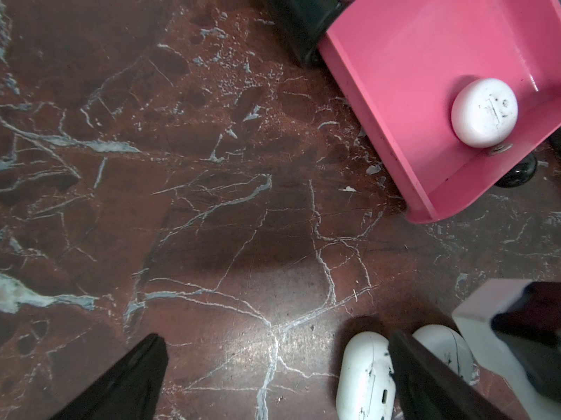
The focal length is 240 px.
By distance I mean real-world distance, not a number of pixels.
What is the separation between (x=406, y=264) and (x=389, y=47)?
0.163m

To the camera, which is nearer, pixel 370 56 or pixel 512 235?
pixel 370 56

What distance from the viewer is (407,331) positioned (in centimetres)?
19.4

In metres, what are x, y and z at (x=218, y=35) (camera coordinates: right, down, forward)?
(-0.048, -0.127, 0.182)

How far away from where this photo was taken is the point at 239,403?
6.82 inches

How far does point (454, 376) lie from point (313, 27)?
170mm

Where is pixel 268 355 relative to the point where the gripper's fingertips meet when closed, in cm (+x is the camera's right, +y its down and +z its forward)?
(-0.8, 5.3, 8.2)

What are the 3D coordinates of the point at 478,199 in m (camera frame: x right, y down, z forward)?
(0.173, -0.009, 0.208)

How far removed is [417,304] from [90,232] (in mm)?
255

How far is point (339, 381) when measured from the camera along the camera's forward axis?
0.573 feet

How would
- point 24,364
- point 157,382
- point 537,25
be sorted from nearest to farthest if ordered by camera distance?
point 157,382 → point 24,364 → point 537,25

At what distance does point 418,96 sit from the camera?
7.50 inches

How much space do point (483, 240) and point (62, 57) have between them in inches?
14.11

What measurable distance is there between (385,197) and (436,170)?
0.149 ft

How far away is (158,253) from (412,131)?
214 mm

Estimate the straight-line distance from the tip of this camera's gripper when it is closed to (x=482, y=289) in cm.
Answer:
9.7

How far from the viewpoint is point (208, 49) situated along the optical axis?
18.0 cm

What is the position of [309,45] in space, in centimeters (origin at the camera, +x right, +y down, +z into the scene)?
(1.8, -10.0, 15.2)

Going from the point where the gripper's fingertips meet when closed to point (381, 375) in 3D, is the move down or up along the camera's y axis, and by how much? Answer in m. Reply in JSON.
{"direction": "down", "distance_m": 0.057}

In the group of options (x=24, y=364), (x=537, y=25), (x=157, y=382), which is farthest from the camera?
(x=537, y=25)

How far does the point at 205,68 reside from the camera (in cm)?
18.0

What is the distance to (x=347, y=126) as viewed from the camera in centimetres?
19.4

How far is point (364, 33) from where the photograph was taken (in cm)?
18.3

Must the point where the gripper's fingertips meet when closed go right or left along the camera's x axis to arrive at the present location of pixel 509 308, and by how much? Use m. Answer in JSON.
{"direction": "right", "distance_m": 0.091}

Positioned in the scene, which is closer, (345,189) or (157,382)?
(157,382)

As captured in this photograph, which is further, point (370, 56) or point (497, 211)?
point (497, 211)

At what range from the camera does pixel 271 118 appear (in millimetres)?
185
